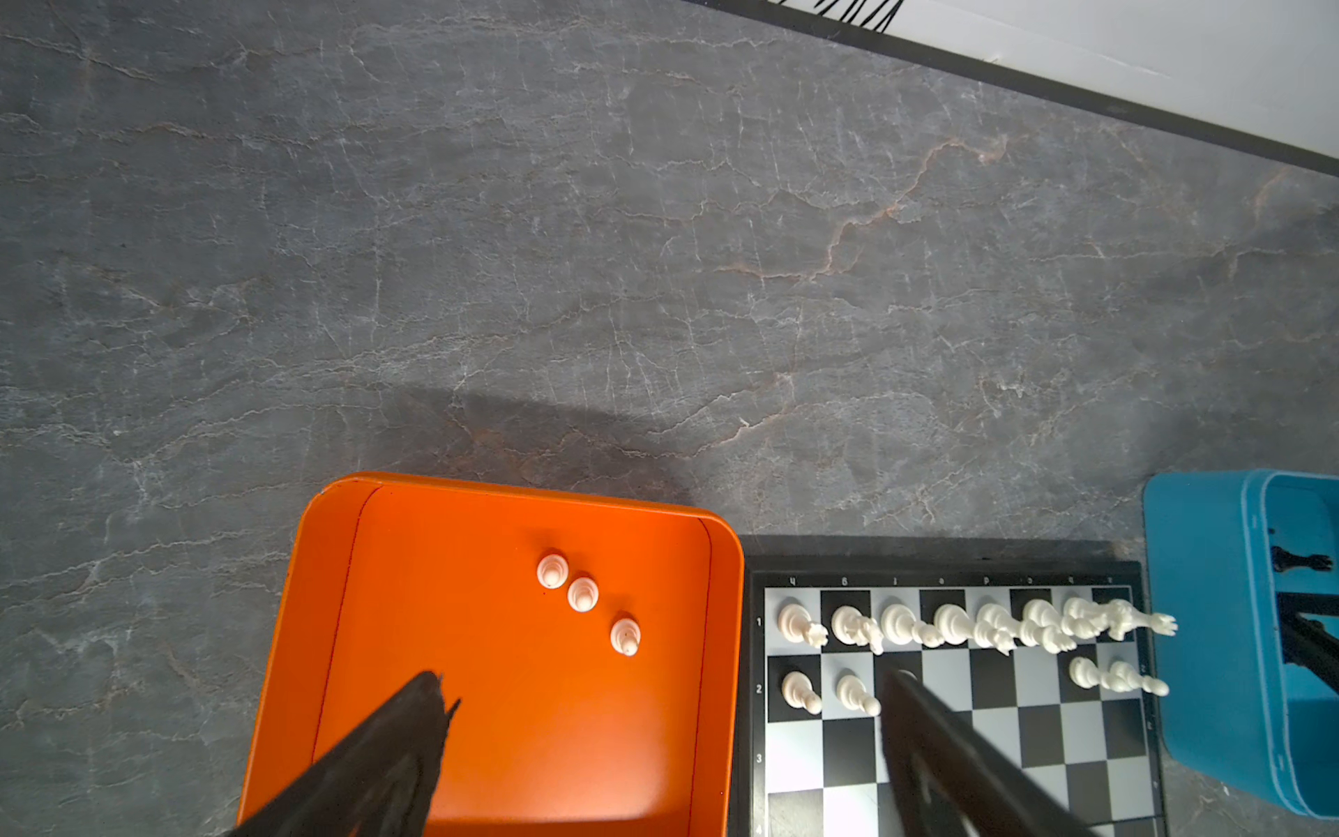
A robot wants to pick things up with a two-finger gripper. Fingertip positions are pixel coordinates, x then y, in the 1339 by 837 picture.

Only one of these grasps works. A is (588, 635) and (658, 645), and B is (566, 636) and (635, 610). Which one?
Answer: A

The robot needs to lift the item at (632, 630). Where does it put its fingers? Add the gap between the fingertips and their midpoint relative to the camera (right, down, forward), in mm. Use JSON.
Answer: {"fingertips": [[592, 654], [657, 619]], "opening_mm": 37, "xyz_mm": [-21, 103, 244]}

